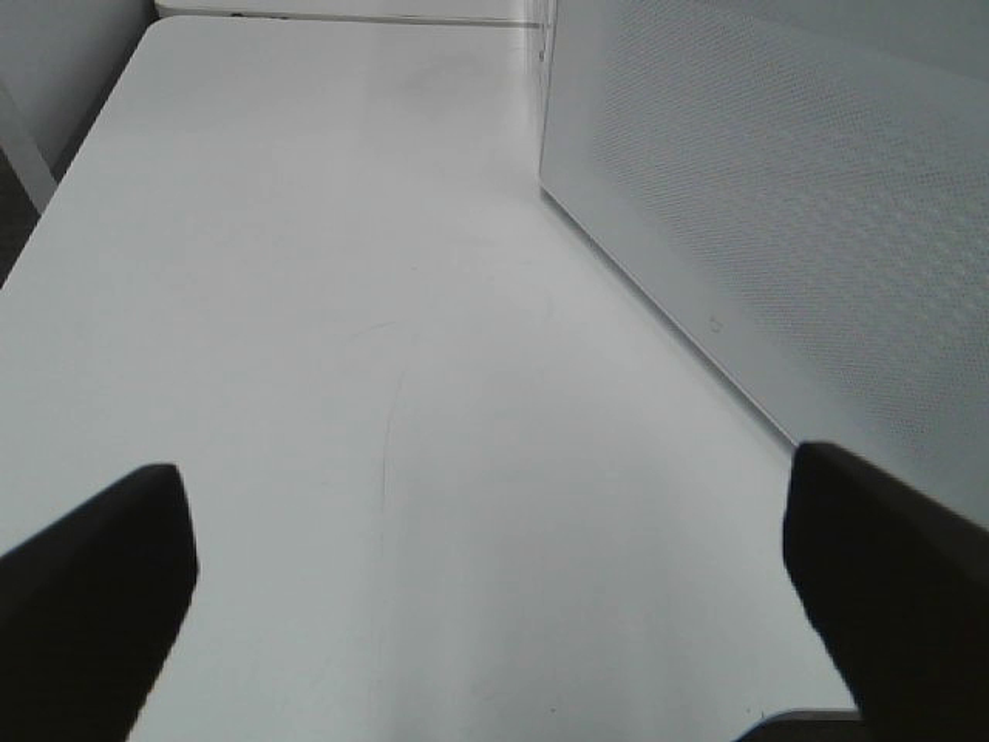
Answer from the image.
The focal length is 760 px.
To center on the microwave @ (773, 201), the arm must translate right.
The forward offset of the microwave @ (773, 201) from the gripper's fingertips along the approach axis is 0.241 m.
